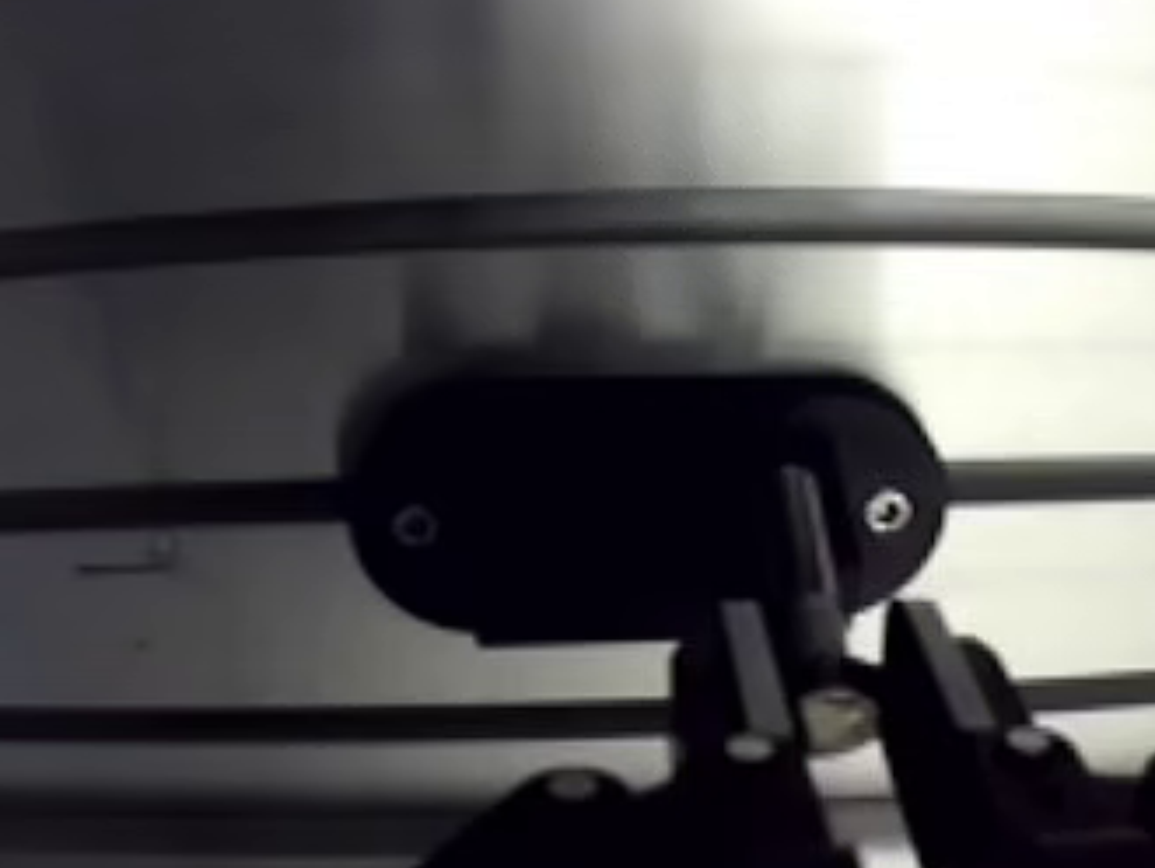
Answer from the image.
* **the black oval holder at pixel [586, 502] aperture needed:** 4.5 cm
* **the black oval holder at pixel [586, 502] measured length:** 10.4 cm
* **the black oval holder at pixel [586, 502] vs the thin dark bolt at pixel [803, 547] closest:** the thin dark bolt
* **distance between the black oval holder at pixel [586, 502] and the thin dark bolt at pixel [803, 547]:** 4.7 cm
